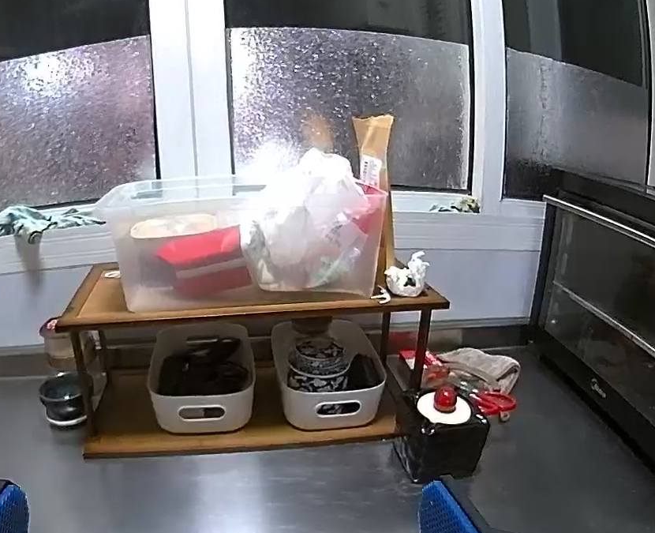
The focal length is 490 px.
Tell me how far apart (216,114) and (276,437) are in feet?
1.59

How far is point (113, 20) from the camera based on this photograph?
63.6 centimetres

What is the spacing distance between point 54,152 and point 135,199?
0.594ft

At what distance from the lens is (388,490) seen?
1.730 feet

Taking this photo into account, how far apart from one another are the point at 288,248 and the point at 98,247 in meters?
0.34

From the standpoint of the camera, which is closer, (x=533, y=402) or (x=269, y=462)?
(x=269, y=462)

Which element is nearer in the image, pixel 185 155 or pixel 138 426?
pixel 138 426

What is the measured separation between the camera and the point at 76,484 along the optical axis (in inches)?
18.96

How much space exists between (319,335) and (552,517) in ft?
1.30

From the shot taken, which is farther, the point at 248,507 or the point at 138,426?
the point at 138,426

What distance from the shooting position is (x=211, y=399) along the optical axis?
0.57m

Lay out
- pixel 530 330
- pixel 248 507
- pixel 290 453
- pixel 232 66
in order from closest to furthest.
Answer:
pixel 248 507 → pixel 290 453 → pixel 232 66 → pixel 530 330

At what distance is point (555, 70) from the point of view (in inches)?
31.43

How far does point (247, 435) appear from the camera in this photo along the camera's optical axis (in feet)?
1.97

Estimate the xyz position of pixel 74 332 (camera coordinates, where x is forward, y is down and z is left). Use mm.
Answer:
(519, 73, 299)

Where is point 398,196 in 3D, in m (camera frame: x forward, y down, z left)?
(0.829, -0.122, -0.124)

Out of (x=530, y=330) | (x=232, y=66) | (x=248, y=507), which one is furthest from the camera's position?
(x=530, y=330)

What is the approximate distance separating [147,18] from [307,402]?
614 millimetres

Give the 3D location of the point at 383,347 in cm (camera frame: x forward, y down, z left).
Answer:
(78.4, 12.9, -9.4)

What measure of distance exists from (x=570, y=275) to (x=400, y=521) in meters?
0.55

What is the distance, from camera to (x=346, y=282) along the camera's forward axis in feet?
1.90

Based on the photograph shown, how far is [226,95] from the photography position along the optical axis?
28.03 inches

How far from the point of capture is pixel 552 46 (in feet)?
2.57
